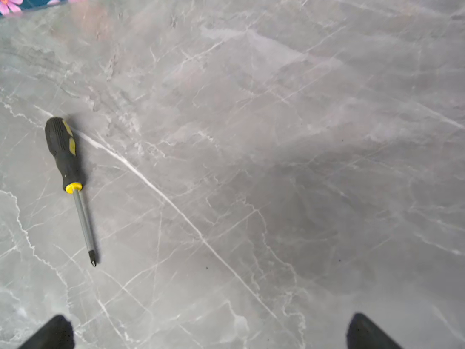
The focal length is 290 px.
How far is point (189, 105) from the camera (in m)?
0.295
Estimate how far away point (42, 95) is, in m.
0.357
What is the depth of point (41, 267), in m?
0.261
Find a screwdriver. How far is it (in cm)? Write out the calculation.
Location: (58, 130)
Edges: (54, 117), (94, 266)
Size in pixels = √((94 - 54)² + (266 - 117)²) = 154 px
Real size ≈ 15.3 cm
Depth = focal length · real size / size in pixels = 290 · 15.3 / 154 = 28.8 cm
